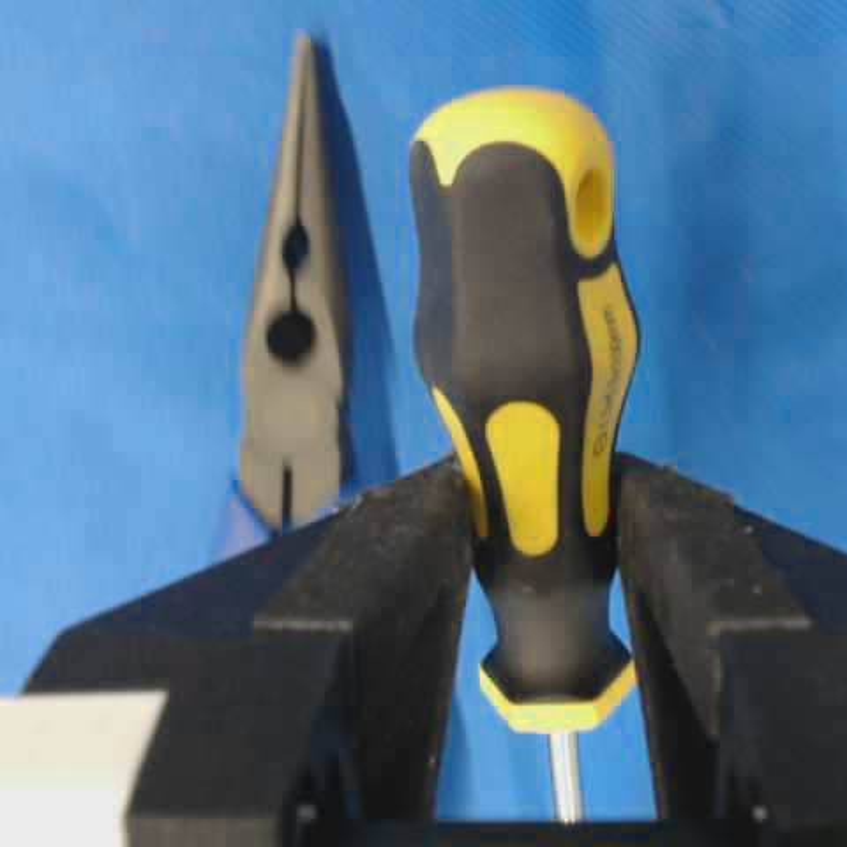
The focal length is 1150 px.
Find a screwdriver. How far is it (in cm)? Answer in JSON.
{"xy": [521, 390], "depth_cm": 12.5}
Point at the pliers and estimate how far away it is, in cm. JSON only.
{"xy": [292, 378], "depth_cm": 18.4}
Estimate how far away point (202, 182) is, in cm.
18.8
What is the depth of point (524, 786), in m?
0.21
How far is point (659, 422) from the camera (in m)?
0.19
